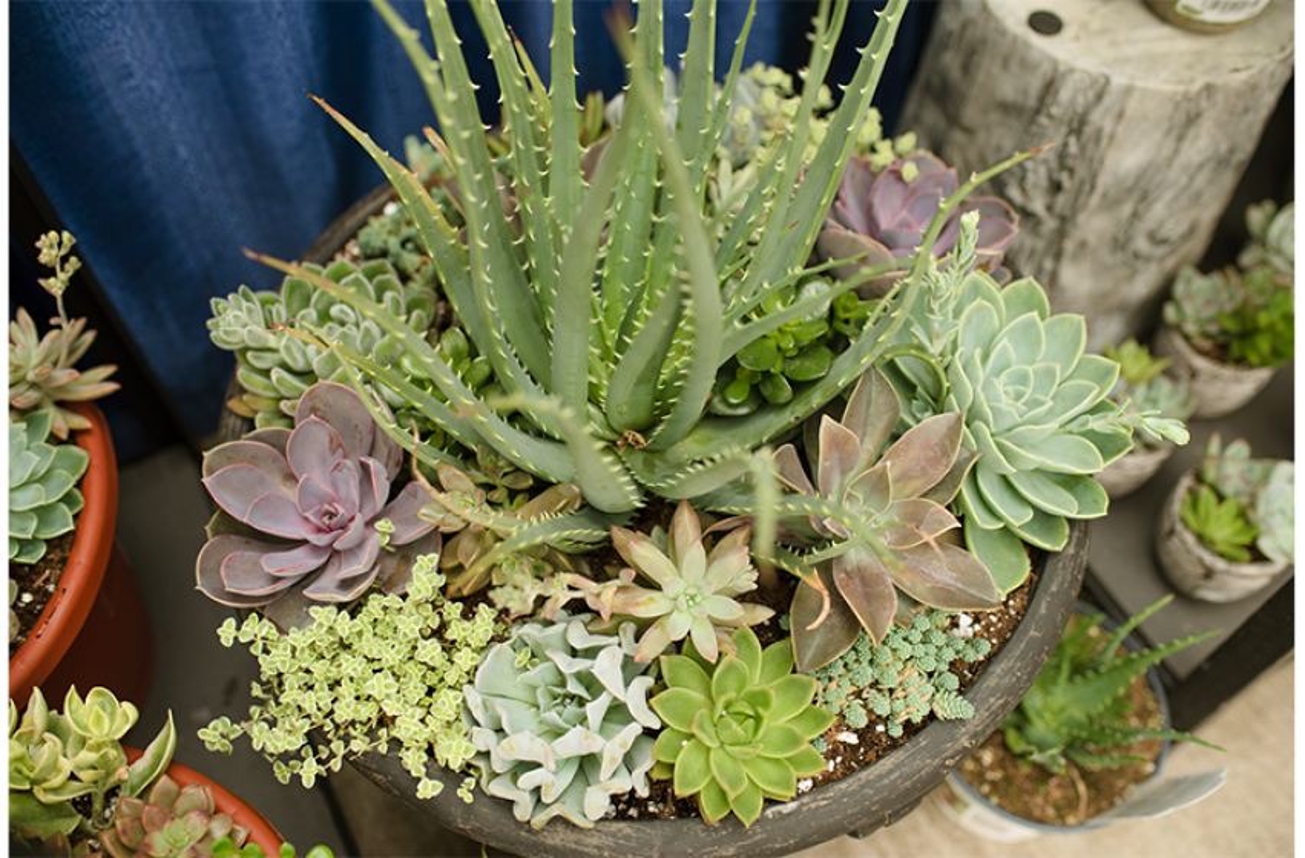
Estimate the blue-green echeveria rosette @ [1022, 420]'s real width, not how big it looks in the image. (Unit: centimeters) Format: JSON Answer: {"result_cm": 14.5}
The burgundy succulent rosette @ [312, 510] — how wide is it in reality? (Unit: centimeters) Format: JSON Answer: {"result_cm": 11.6}
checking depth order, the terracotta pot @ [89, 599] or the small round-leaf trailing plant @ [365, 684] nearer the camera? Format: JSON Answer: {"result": "small round-leaf trailing plant"}
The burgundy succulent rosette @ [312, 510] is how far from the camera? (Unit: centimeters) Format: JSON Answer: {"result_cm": 46.8}
